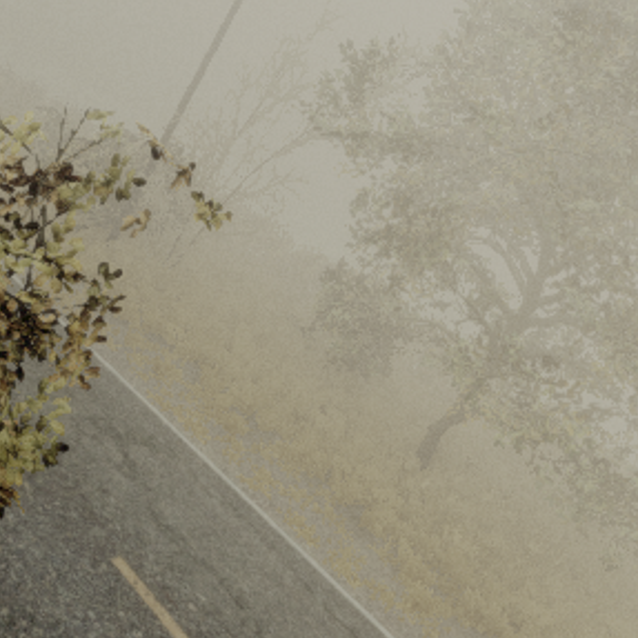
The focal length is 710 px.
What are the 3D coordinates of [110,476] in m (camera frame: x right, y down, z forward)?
(-3.18, 2.31, 10.83)

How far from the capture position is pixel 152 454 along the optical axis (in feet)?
39.8

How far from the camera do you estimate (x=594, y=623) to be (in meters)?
16.6

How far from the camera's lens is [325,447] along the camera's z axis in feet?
54.7

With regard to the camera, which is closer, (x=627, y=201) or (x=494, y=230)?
(x=627, y=201)

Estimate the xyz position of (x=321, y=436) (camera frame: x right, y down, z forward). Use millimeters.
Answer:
(-80, 2584, 17274)

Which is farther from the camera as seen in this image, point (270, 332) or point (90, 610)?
point (270, 332)

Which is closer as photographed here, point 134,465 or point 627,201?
point 134,465

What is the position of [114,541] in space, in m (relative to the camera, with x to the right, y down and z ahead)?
(-2.74, 2.86, 9.64)

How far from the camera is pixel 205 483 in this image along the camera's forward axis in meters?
12.4

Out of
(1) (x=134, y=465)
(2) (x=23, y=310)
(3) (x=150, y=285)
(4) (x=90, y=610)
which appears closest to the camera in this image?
(2) (x=23, y=310)

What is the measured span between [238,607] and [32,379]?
5.07 metres

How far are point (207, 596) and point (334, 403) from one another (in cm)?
999

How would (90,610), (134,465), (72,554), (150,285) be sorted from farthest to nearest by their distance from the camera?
(150,285), (134,465), (72,554), (90,610)

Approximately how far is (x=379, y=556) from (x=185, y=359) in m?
5.93

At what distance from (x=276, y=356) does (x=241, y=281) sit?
6146 mm

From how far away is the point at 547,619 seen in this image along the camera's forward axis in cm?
1435

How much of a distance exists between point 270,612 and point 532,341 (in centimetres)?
1226

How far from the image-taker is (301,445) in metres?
15.4

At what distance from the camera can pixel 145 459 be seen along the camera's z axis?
1189 centimetres

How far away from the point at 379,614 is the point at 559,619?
4909 millimetres
